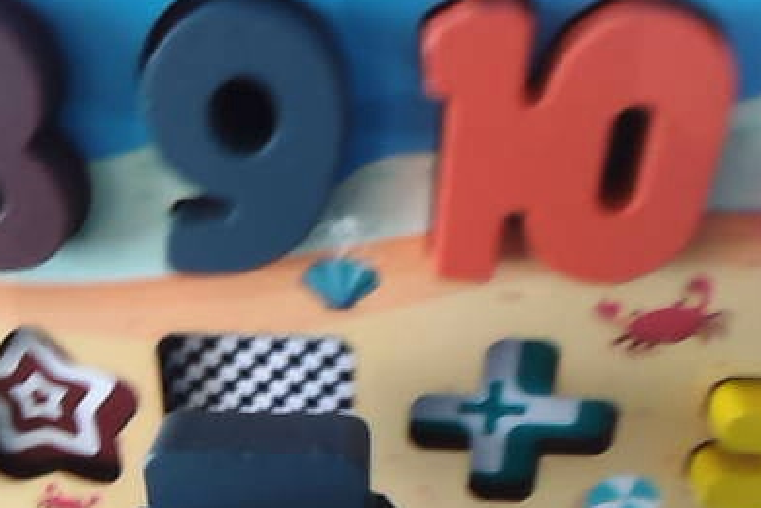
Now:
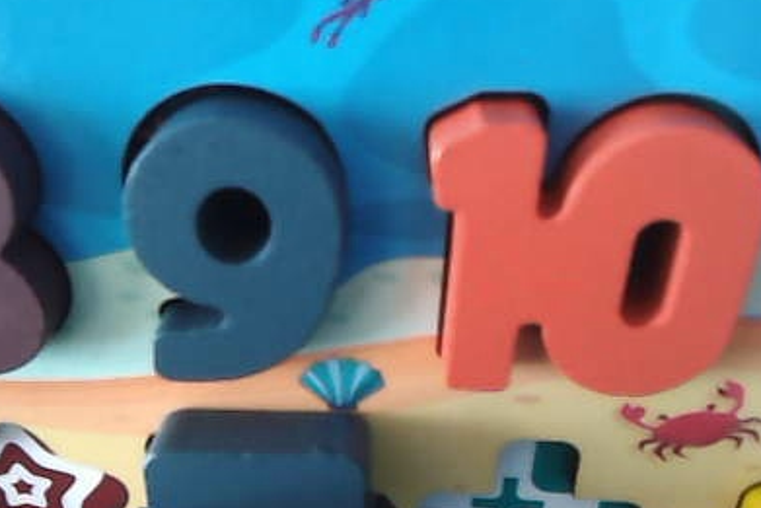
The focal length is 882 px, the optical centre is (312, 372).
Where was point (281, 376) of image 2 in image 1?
[284, 274]
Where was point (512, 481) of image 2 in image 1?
[498, 385]
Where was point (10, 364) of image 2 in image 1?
[32, 263]
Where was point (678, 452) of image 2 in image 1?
[651, 348]
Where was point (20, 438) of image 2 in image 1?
[38, 346]
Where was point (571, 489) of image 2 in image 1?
[552, 391]
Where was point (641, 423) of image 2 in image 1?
[616, 319]
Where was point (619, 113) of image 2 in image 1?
[600, 6]
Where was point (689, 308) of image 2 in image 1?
[660, 194]
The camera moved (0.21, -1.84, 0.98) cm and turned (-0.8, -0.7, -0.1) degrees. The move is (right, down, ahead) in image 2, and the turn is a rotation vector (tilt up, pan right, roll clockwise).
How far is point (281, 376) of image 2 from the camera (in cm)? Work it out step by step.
In image 1: (284, 274)
Lens distortion: small
With the camera's turn undone = (284, 274) rotated by (0.8, 0.7, 0.1) degrees = (295, 262)
Parallax in y = 262 - 376 = -114 px
Pixels from centre = 262 - 372 = -110 px
Depth = (focal length * move down - pixels from centre * move ahead) / parallax = (882 * (-1.84) - (-110) * 0.98) / (-114) = (-1622.88 - (-107.8)) / (-114) = -1515.08 / (-114) = 13.3 cm
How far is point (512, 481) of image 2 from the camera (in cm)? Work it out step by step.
In image 1: (498, 385)
Lens distortion: small
With the camera's turn undone = (498, 385) rotated by (0.8, 0.7, 0.1) degrees = (509, 373)
Parallax in y = 373 - 481 = -108 px
Pixels from centre = 373 - 372 = 1 px
Depth = (focal length * move down - pixels from centre * move ahead) / parallax = (882 * (-1.84) - 1 * 0.98) / (-108) = (-1622.88 - 0.98) / (-108) = -1623.86 / (-108) = 15.0 cm
